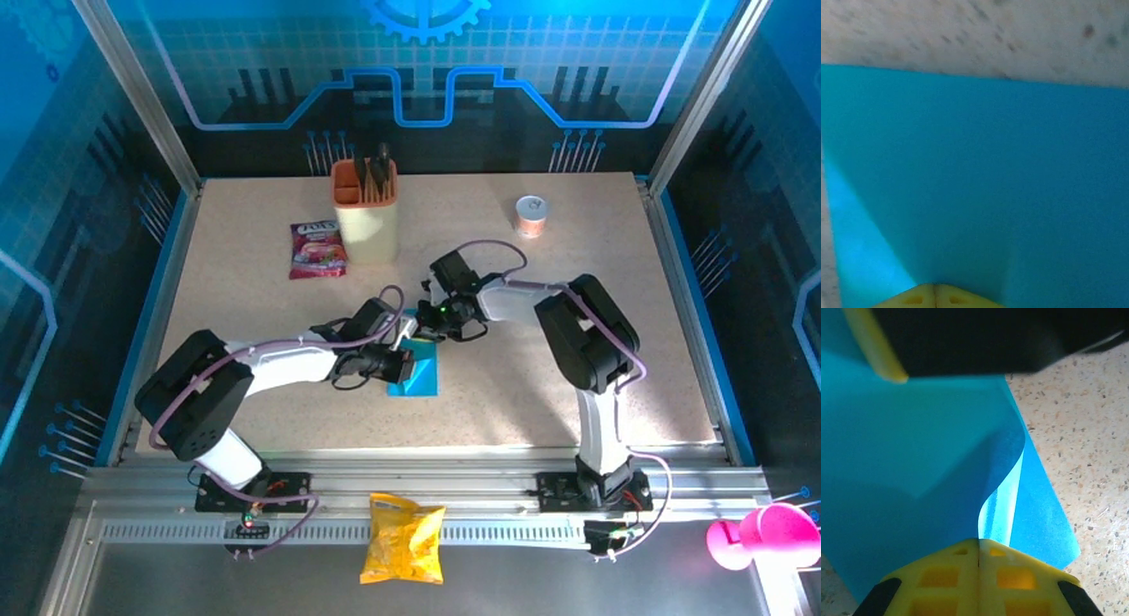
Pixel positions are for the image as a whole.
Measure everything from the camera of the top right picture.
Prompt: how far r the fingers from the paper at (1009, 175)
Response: Something like 0.047 m.

